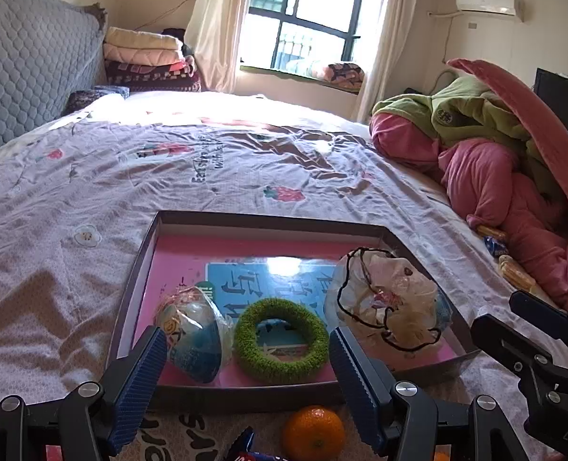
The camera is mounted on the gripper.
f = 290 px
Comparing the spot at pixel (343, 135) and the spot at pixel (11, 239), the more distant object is the spot at pixel (343, 135).
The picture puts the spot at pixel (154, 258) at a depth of 28.2 cm.
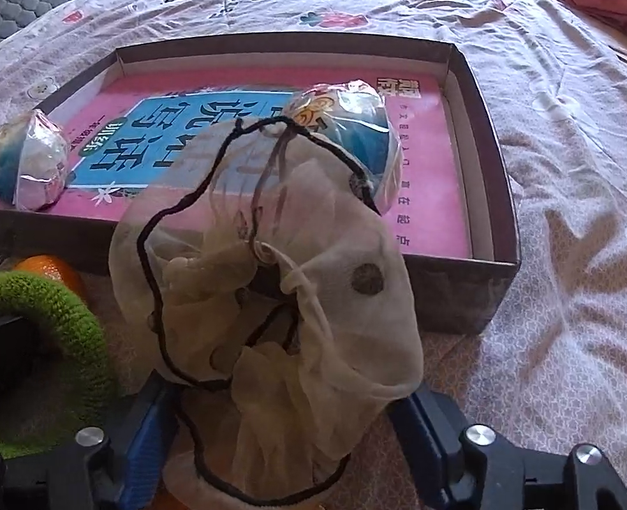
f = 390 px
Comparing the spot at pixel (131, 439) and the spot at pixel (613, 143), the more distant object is the spot at pixel (613, 143).
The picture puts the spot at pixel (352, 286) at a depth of 8.5 cm.
